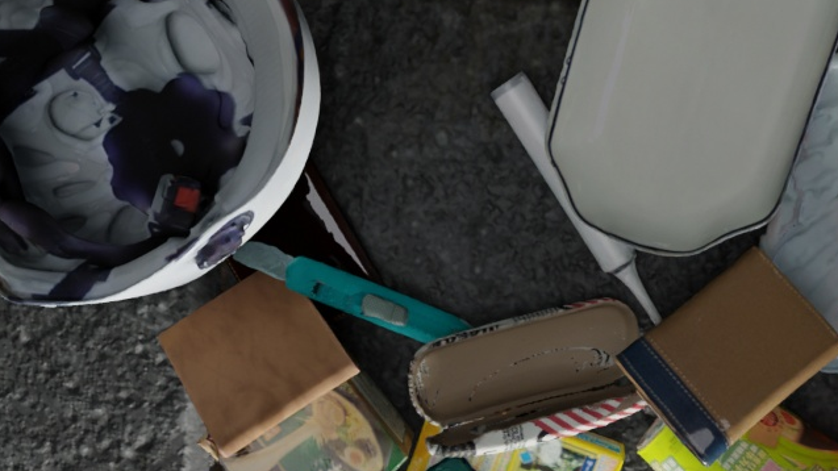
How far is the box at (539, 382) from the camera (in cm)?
79.3
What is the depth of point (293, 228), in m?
0.82
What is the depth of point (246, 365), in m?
0.78
